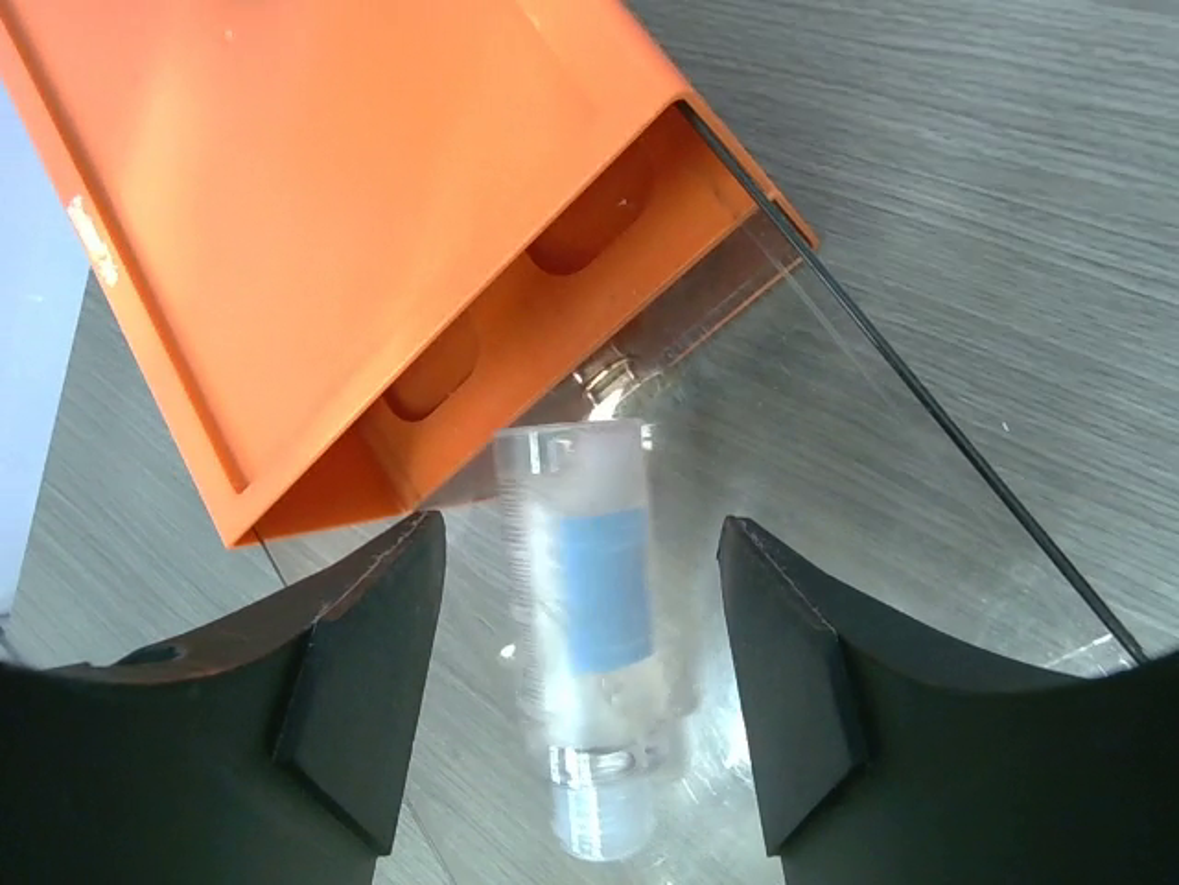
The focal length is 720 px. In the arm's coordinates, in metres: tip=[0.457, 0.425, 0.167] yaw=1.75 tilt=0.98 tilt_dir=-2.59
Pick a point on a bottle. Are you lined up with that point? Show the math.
Bottle: pixel (575, 502)
Going straight down, the gripper lands at: (757, 493)
Offset right in the picture ≈ -0.017 m
Offset up in the picture ≈ 0.003 m
Picture right, in the arm's axes = (cos(yaw), sin(yaw)) = (cos(1.75), sin(1.75)) = (-0.178, 0.984)
Picture up, in the arm's axes = (-sin(yaw), cos(yaw)) = (-0.984, -0.178)
Move = offset right · picture right + offset up · picture up = -0.017 · (-0.178, 0.984) + 0.003 · (-0.984, -0.178) = (0.000, -0.017) m
Target = tip + move = (0.457, 0.425) + (0.000, -0.017) = (0.457, 0.408) m
Length of the move = √(0.000² + (-0.017)²) = 0.017 m
Lined up (within 0.02 m)? 0.017 < 0.02, so yes
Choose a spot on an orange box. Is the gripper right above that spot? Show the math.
Orange box: pixel (365, 222)
Going straight down, the gripper lands at: (757, 493)
Offset right in the picture ≈ -0.055 m
Offset up in the picture ≈ 0.069 m
Picture right, in the arm's axes = (cos(yaw), sin(yaw)) = (cos(1.75), sin(1.75)) = (-0.178, 0.984)
Picture up, in the arm's axes = (-sin(yaw), cos(yaw)) = (-0.984, -0.178)
Move = offset right · picture right + offset up · picture up = -0.055 · (-0.178, 0.984) + 0.069 · (-0.984, -0.178) = (-0.058, -0.066) m
Target = tip + move = (0.457, 0.425) + (-0.058, -0.066) = (0.399, 0.359) m
Length of the move = √((-0.058)² + (-0.066)²) = 0.088 m
Lined up (within 0.02 m)? 0.088 ≥ 0.02, so no
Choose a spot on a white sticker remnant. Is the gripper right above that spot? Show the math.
White sticker remnant: pixel (96, 247)
Going straight down, the gripper lands at: (757, 493)
Offset right in the picture ≈ -0.159 m
Offset up in the picture ≈ 0.075 m
Picture right, in the arm's axes = (cos(yaw), sin(yaw)) = (cos(1.75), sin(1.75)) = (-0.178, 0.984)
Picture up, in the arm's axes = (-sin(yaw), cos(yaw)) = (-0.984, -0.178)
Move = offset right · picture right + offset up · picture up = -0.159 · (-0.178, 0.984) + 0.075 · (-0.984, -0.178) = (-0.045, -0.170) m
Target = tip + move = (0.457, 0.425) + (-0.045, -0.170) = (0.412, 0.255) m
Length of the move = √((-0.045)² + (-0.170)²) = 0.176 m
Lined up (within 0.02 m)? 0.176 ≥ 0.02, so no
